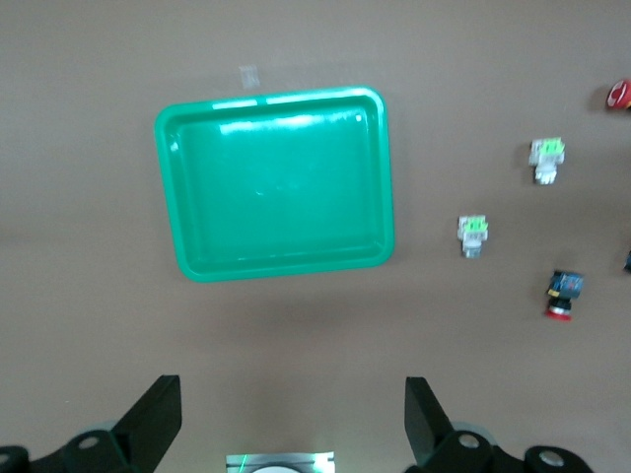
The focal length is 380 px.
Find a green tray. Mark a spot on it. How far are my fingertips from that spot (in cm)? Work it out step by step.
Where the fingertips would meet: pixel (294, 385), depth: about 16.4 cm
Green tray: pixel (281, 182), depth: about 58.3 cm
Forward = object depth - fingertip depth = 58.3 - 16.4 = 41.9 cm
Right of the fingertips: about -4.6 cm
Down from the fingertips: about -15.1 cm
Total distance = sqrt(forward^2 + right^2 + down^2) = sqrt(41.9^2 + (-4.6)^2 + (-15.1)^2) = 44.8 cm
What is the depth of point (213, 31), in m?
0.54
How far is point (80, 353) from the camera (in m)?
0.66
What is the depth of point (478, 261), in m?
0.62
